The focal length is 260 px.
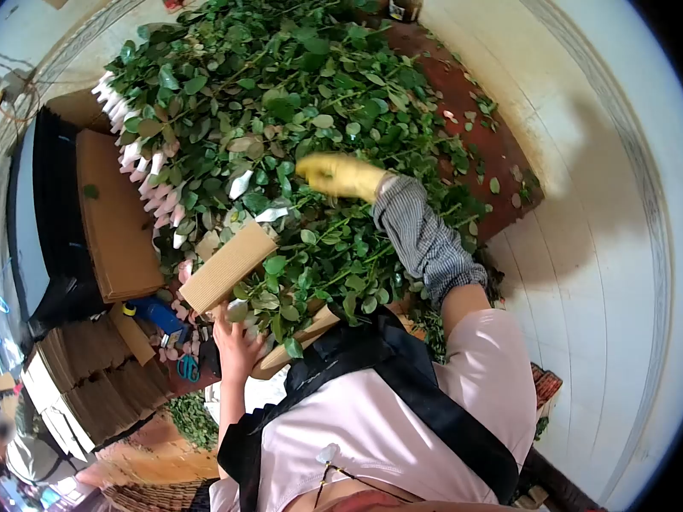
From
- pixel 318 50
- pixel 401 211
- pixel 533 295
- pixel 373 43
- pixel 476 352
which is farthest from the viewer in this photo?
pixel 533 295

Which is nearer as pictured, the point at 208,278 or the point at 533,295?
the point at 208,278

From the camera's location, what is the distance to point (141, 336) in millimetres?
532

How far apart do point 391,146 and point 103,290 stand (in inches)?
32.38

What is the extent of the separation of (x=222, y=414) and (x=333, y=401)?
300mm

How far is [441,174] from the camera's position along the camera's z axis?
0.68 m

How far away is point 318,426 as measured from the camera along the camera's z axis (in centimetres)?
23.1

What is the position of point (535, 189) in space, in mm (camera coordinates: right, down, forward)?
(700, -231, 723)

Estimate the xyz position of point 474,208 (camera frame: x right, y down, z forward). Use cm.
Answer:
(36.0, -12.4, 63.2)

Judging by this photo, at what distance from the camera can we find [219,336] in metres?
0.47

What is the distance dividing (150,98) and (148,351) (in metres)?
0.69

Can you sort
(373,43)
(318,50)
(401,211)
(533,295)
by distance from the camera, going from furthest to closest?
(533,295)
(373,43)
(318,50)
(401,211)

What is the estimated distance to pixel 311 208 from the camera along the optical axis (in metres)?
0.65

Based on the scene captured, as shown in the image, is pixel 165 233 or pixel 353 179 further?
pixel 165 233

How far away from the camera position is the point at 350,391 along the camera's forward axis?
0.824 feet

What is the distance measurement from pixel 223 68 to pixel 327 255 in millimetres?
528

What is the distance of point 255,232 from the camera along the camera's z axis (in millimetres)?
458

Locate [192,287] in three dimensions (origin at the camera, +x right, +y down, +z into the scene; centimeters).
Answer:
(-29.1, 6.2, 45.3)

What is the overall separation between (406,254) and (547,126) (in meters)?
0.72

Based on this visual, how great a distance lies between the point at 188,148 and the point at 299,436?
0.60 meters

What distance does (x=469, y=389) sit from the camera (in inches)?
7.22

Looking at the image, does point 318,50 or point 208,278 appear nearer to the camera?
point 208,278

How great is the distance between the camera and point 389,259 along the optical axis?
1.893ft
